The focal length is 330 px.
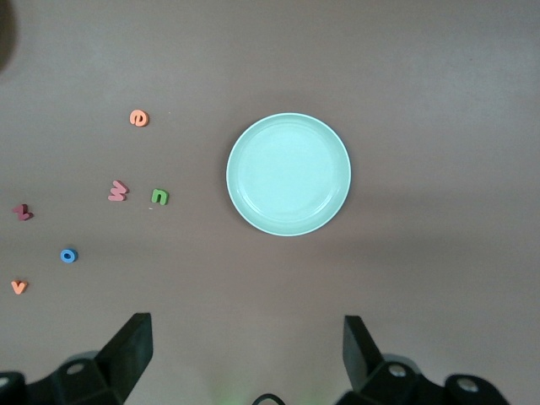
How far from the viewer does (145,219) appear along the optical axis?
0.562m

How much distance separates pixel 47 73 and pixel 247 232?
15.82 inches

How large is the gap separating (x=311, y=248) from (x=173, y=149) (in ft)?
0.946

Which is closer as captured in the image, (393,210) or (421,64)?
(421,64)

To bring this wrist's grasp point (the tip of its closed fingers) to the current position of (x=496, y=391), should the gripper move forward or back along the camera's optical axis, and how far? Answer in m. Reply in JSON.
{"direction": "back", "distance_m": 0.069}

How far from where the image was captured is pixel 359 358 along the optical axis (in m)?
0.120

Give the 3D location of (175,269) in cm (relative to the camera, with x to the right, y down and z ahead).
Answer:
(-17.3, 11.8, 58.5)

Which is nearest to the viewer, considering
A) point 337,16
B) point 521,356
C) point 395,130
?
point 337,16

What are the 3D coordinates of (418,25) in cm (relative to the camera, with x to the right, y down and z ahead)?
(22.2, -27.1, 49.2)

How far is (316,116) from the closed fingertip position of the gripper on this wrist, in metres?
0.419

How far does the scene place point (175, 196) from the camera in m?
0.552

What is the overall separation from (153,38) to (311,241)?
0.412 metres

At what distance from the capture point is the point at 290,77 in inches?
19.99

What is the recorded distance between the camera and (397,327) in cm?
61.7

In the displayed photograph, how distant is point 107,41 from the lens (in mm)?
491

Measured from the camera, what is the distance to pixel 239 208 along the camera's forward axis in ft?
1.750

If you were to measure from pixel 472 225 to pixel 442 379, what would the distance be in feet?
1.049

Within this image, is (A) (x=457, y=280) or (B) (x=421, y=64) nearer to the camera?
(B) (x=421, y=64)

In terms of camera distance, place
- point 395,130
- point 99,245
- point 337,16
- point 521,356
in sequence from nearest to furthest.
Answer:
point 337,16
point 395,130
point 99,245
point 521,356

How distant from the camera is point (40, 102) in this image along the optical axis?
1.681ft

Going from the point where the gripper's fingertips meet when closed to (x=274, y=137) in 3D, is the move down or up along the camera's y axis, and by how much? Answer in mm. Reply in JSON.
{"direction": "up", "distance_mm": 166}

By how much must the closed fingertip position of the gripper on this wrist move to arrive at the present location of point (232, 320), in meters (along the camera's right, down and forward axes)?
(-0.064, 0.158, 0.447)

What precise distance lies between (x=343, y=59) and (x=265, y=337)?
0.509 metres

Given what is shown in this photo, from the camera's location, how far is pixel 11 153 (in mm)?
531

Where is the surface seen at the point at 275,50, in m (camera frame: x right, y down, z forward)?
(0.005, -0.235, 0.498)

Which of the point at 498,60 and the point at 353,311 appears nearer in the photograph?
the point at 498,60

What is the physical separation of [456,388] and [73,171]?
23.52 inches
